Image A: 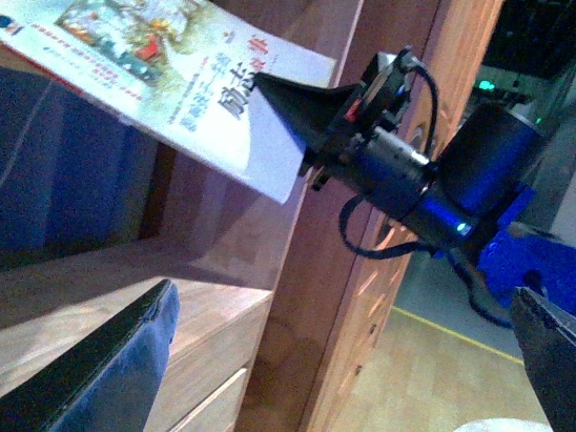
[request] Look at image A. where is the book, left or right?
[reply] left
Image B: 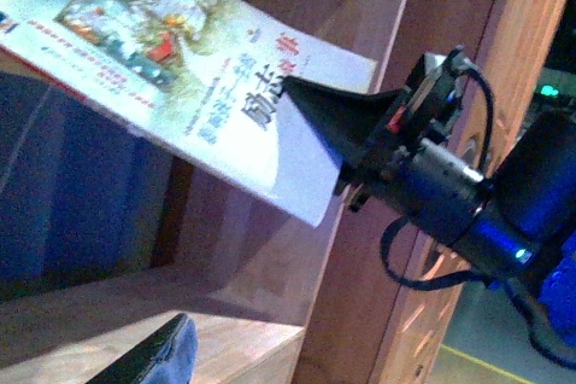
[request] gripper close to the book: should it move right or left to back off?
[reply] right
